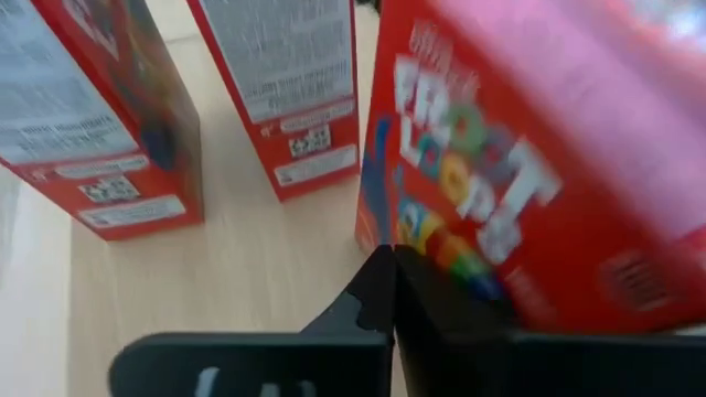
the spot at pixel [289, 323] distance from viewpoint = 146 mm
camera depth of the spot at pixel [189, 294] = 148 mm
the spot at pixel [36, 161] depth estimate = 109 mm
the spot at pixel [11, 152] depth estimate = 105 mm
larger camera distance the spot at pixel [403, 274] or the spot at pixel [202, 138] = the spot at pixel [202, 138]
